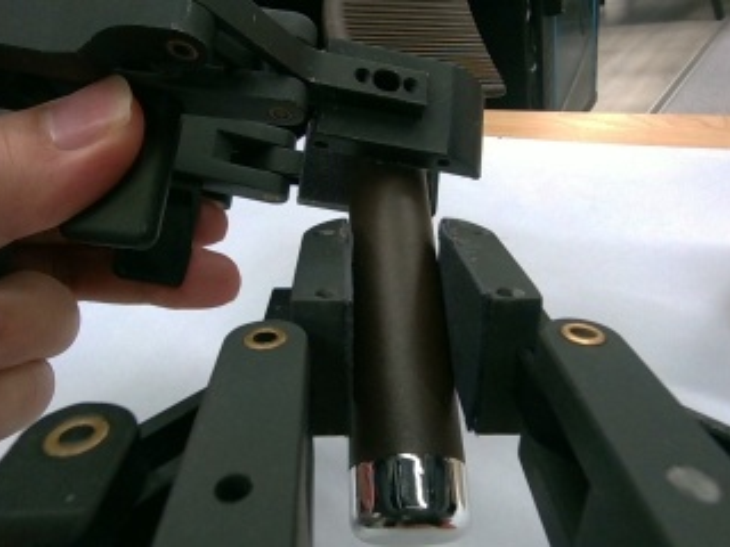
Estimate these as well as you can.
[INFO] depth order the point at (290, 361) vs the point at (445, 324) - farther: The point at (445, 324).
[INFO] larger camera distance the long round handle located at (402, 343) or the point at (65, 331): The point at (65, 331).
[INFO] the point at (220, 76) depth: 92 millimetres.
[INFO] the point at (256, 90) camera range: 93 millimetres.
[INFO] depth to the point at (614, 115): 420 millimetres.
